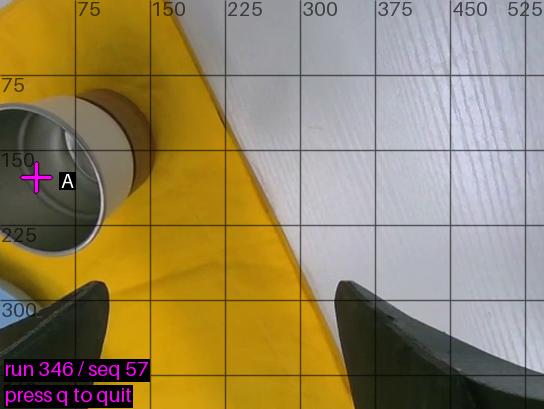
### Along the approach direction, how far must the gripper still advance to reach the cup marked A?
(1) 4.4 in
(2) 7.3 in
(1)

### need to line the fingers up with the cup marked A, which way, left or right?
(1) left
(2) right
(1)

